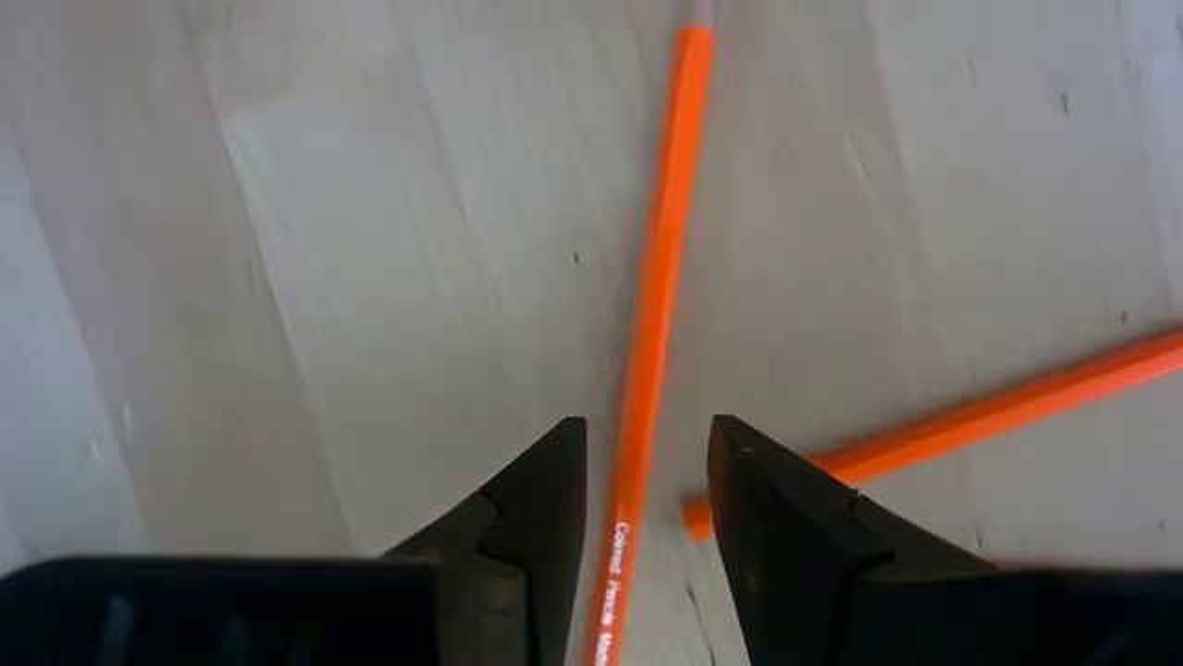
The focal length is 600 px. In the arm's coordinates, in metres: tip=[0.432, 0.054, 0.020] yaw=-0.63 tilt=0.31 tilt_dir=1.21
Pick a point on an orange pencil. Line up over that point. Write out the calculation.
Orange pencil: pixel (651, 352)
Going straight down, the gripper lands at: (651, 423)
Error right in the image ≈ 0.000 m
Error up in the image ≈ 0.015 m
Image right, in the arm's axes = (cos(yaw), sin(yaw)) = (cos(-0.63), sin(-0.63)) = (0.808, -0.589)
Image up, in the arm's axes = (-sin(yaw), cos(yaw)) = (0.589, 0.808)
Move = error right · image right + error up · image up = 0.000 · (0.808, -0.589) + 0.015 · (0.589, 0.808) = (0.009, 0.012) m
New position = tip + move = (0.432, 0.054) + (0.009, 0.012) = (0.441, 0.066) m
Distance to move = √(0.009² + 0.012²) = 0.015 m
Lined up before moving (within 0.02 m)? 0.015 < 0.02, so yes
